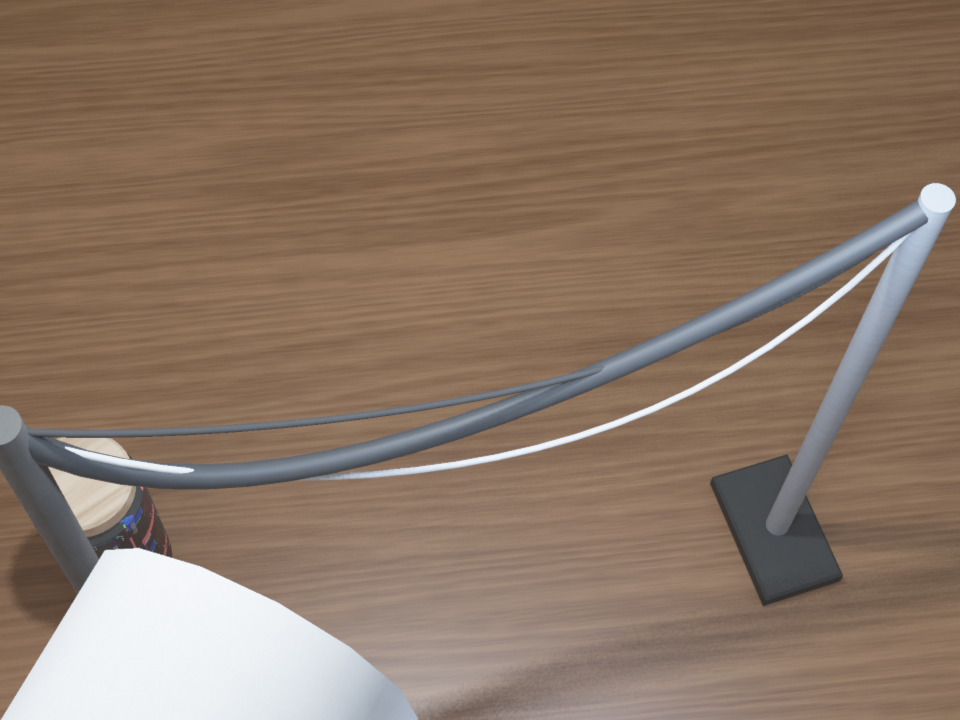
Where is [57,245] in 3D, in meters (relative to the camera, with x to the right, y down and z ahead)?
(-0.310, -0.084, 1.172)

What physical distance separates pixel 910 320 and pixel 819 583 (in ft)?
0.73

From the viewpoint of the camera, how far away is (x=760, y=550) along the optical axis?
1055 millimetres

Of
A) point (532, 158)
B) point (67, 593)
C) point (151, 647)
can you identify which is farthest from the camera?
point (532, 158)

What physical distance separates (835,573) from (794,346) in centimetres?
17.8

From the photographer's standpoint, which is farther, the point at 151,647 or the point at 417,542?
the point at 417,542

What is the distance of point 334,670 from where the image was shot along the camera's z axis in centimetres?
40.9

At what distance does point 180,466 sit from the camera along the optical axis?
706 mm

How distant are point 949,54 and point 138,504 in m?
0.74

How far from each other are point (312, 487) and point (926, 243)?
496 mm

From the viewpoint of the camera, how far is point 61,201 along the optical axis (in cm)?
119.0

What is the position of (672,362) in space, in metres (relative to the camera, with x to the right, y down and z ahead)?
(0.137, 0.002, 1.136)

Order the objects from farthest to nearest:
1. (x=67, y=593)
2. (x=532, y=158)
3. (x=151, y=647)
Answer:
(x=532, y=158) > (x=67, y=593) > (x=151, y=647)

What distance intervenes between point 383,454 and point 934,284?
22.59 inches

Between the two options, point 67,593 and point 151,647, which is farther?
point 67,593

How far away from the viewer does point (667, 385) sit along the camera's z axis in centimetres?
112.7

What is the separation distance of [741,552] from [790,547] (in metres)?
0.03

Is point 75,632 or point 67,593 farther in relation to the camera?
point 67,593

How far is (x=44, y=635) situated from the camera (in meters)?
1.03

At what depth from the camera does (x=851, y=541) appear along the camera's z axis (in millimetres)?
1075

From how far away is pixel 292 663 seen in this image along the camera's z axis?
1.330 feet

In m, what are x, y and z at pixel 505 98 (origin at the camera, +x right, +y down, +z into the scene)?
(0.020, -0.203, 1.241)

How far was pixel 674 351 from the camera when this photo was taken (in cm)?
75.3
